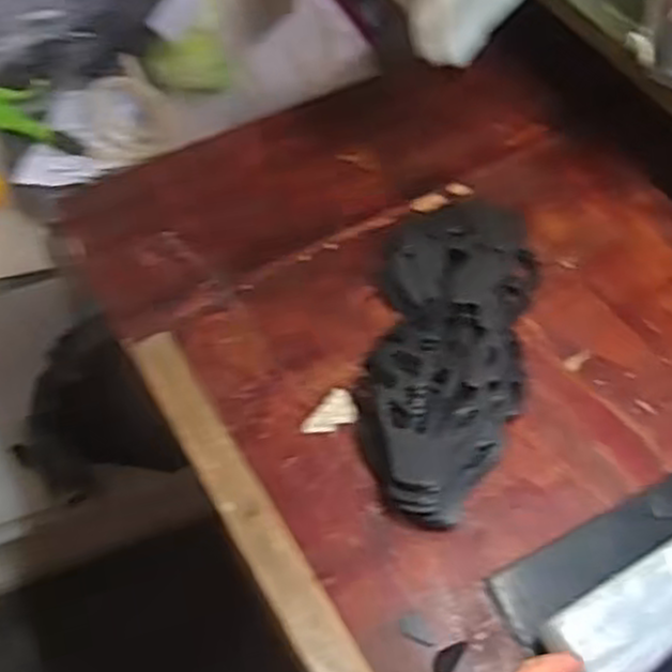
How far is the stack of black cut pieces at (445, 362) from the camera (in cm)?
69.7
